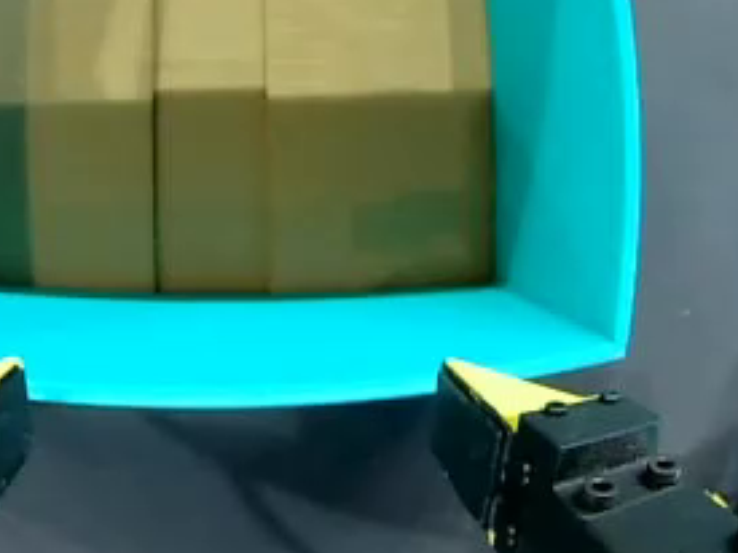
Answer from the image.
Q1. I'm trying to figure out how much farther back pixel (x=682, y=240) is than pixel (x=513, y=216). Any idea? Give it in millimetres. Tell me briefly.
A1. 81 mm farther.

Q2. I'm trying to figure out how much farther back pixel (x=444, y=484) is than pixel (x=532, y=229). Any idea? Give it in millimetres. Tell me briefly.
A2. 90 mm farther.

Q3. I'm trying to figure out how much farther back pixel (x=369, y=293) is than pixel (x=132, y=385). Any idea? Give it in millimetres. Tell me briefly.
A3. 150 mm farther.

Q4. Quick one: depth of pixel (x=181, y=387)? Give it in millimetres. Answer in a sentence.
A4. I'd say 204 mm.

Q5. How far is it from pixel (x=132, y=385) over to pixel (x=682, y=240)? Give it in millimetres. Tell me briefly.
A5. approx 416 mm

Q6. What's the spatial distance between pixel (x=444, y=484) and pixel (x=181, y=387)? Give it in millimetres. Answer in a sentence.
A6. My estimate is 266 mm.

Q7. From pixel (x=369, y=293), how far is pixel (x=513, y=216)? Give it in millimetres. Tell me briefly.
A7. Straight line: 100 mm.

